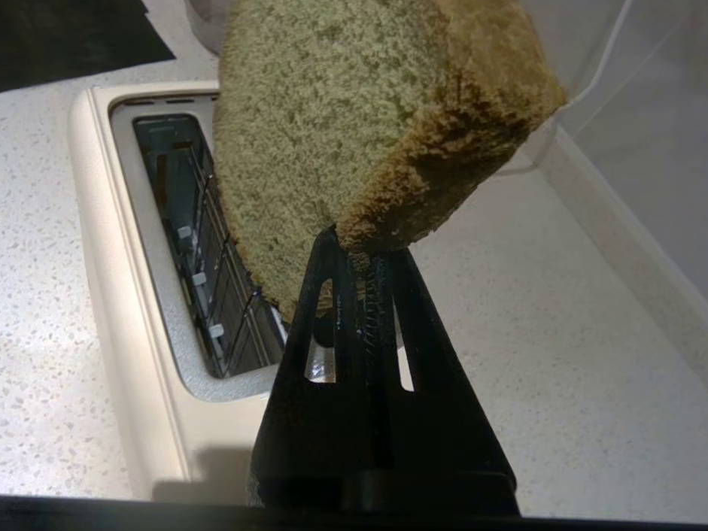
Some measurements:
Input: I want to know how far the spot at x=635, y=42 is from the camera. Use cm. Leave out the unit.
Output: 48.8
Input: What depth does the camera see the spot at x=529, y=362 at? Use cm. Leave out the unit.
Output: 42.6
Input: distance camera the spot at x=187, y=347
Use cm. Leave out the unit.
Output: 16.5
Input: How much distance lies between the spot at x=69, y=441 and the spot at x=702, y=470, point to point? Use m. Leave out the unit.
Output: 0.485
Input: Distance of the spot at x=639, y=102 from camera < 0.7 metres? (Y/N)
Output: Y
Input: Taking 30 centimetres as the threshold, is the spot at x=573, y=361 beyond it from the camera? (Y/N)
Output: Y
